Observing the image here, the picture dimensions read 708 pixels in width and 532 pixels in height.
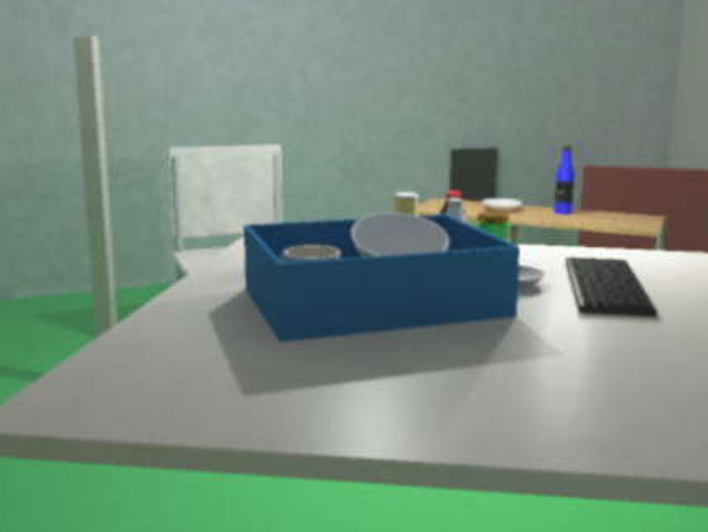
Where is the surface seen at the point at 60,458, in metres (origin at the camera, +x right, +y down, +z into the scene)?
(-0.325, 0.213, 0.910)

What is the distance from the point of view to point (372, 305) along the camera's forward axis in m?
1.23

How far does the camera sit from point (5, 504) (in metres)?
2.20

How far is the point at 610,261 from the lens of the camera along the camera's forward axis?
1613 millimetres

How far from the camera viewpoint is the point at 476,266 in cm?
126.4

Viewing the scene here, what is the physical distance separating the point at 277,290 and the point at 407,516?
115.1 cm

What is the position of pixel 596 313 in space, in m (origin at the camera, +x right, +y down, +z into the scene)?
(0.413, 0.081, 1.324)

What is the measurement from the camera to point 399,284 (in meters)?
1.23

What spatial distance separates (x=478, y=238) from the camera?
1411 mm

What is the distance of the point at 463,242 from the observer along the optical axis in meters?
1.47

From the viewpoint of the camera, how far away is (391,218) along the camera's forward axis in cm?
143.8

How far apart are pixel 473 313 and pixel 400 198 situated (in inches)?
18.23

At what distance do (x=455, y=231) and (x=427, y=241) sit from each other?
0.11 metres

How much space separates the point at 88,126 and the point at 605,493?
2302mm

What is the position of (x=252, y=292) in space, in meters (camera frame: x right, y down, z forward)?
(-0.175, 0.046, 1.397)

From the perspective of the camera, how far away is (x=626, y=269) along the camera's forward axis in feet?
5.08

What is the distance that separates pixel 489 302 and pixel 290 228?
15.83 inches

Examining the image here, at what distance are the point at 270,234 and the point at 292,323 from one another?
30.2cm
